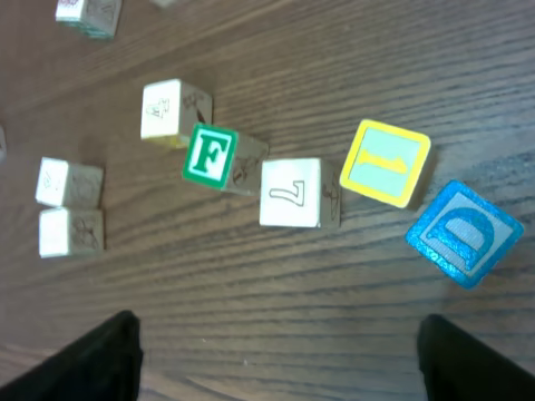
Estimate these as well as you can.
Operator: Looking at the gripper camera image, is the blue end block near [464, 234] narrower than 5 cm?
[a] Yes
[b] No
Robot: a
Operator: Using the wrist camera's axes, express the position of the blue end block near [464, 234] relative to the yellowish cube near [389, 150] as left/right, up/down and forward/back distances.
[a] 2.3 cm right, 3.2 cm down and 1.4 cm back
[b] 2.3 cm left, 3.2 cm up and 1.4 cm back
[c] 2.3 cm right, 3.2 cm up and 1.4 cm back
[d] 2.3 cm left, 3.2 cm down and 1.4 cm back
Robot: a
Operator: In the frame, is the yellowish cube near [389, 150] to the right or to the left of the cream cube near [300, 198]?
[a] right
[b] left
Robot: a
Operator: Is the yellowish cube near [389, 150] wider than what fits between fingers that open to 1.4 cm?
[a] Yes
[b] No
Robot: a
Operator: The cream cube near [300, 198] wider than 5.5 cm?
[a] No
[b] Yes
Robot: a
